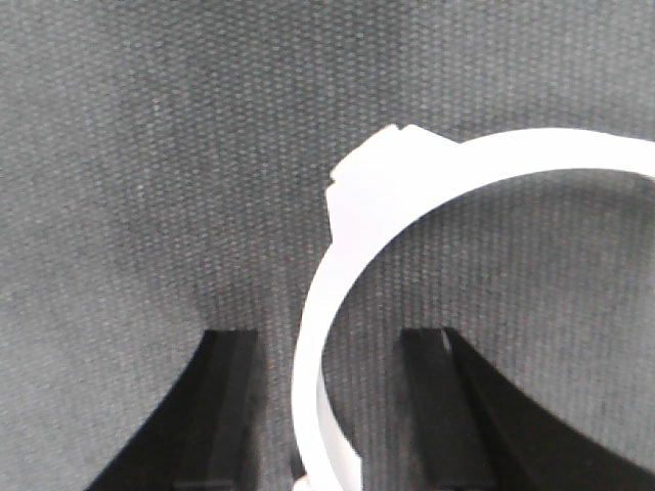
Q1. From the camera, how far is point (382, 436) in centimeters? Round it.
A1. 13

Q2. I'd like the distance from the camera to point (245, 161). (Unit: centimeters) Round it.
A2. 11

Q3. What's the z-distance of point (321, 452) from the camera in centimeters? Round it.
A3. 12

